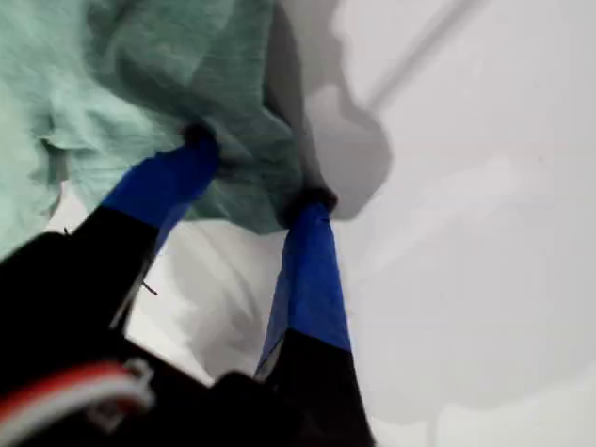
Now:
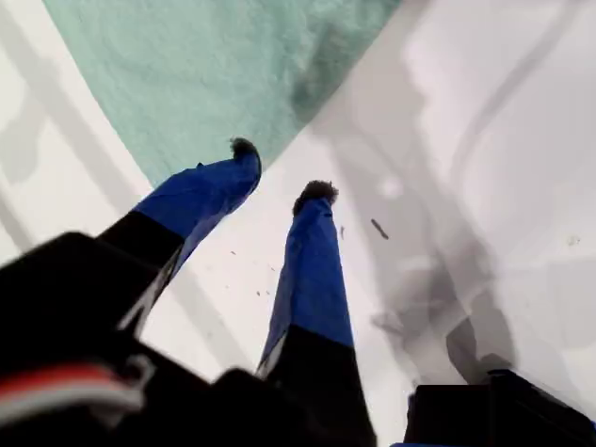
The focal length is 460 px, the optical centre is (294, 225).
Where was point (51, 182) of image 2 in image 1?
out of view
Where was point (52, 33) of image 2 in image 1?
out of view
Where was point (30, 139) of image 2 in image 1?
out of view
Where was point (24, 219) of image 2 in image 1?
out of view
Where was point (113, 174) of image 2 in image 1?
out of view
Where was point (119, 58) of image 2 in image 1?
out of view
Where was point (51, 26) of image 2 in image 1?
out of view
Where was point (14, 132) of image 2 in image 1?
out of view
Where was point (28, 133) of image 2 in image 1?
out of view
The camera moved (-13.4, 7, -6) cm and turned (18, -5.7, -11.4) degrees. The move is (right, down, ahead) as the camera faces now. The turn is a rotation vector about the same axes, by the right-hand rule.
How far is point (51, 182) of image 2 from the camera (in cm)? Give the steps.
Same point in image 1: out of view, so can't triangulate
Depth by eye ≈ 39.6 cm
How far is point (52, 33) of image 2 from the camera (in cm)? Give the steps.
Same point in image 1: out of view, so can't triangulate
Depth by eye ≈ 34.2 cm
